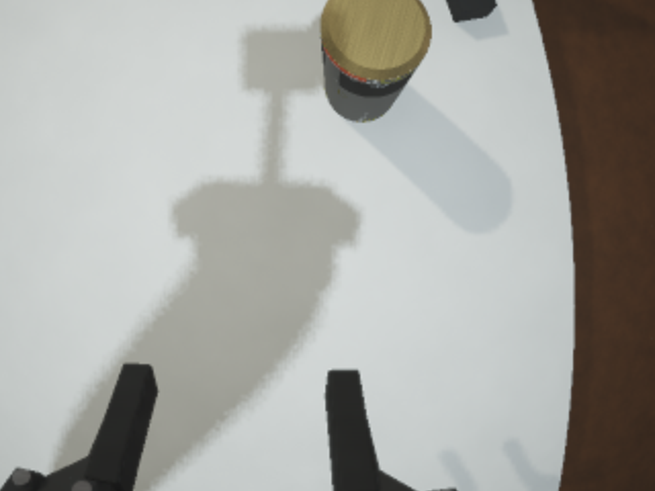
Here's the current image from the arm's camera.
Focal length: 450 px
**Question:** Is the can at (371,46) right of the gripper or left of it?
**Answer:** right

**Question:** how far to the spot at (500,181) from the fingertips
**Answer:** ~10.9 in

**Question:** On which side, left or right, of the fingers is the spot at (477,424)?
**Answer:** right

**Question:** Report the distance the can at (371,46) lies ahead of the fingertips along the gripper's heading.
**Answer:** ~4.8 in

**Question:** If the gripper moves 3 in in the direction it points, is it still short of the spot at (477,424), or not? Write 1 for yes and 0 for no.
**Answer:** 1

